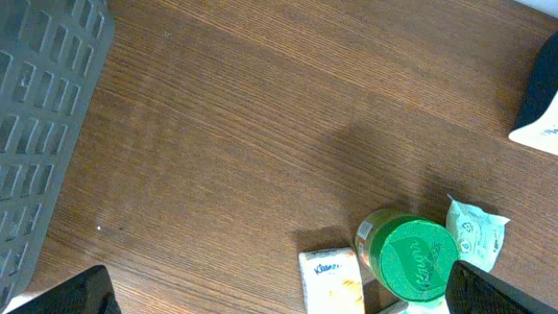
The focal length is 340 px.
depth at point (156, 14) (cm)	35.8
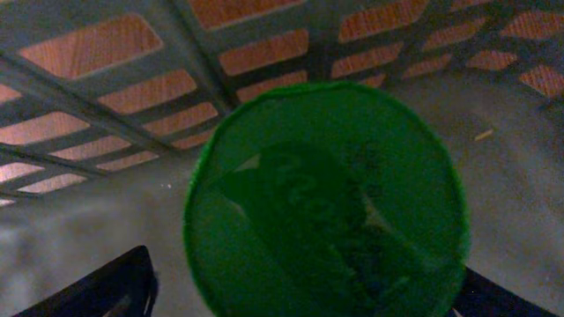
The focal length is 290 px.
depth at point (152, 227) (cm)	14.9
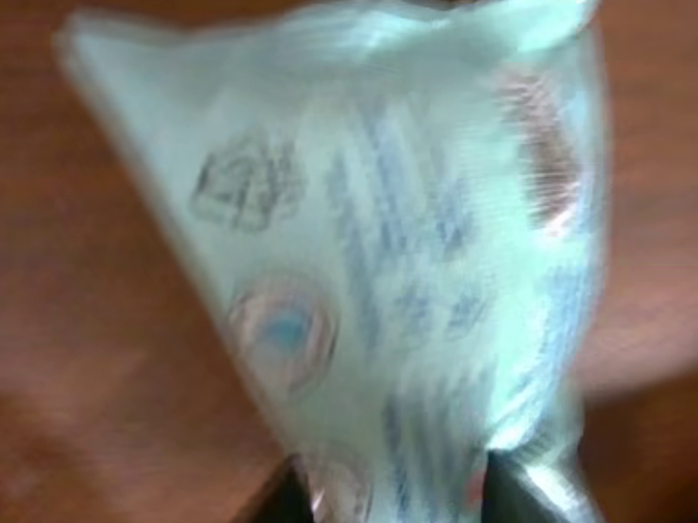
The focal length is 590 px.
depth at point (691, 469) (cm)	13.9
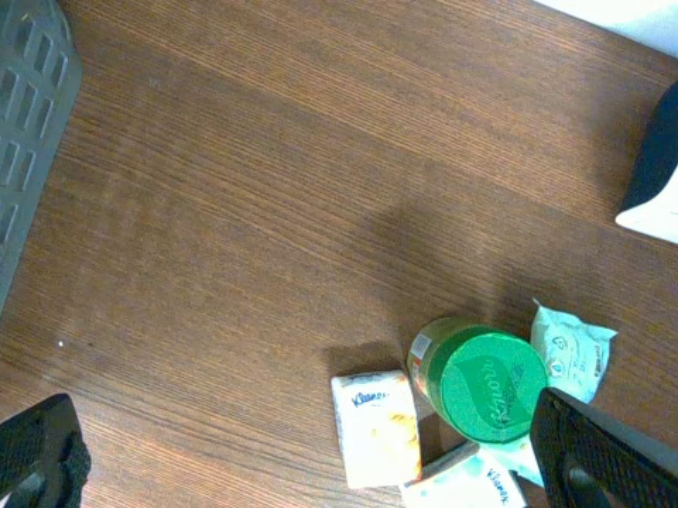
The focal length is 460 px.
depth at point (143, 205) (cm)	34.1
